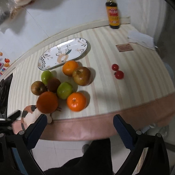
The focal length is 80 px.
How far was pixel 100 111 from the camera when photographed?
258 mm

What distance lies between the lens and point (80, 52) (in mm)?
354

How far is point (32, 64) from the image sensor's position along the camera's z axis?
1.441 feet

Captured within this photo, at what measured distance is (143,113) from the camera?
0.22 m

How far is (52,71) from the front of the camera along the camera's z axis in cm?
36.5

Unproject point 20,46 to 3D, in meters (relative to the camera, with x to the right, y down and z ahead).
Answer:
(-0.462, -0.306, 0.394)

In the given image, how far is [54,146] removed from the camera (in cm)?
94.9

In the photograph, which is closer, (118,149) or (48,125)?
(48,125)

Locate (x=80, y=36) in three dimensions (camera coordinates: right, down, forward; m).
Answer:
(-0.036, -0.296, 0.416)

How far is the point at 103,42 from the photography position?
358 millimetres

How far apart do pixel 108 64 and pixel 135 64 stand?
11.6 centimetres

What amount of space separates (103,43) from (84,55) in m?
0.11

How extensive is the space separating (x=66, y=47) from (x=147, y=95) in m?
0.43

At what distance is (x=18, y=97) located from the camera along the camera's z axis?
0.38 m

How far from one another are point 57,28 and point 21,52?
1.105ft

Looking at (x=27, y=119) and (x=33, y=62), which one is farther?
(x=33, y=62)

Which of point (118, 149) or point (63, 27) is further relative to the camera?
point (118, 149)
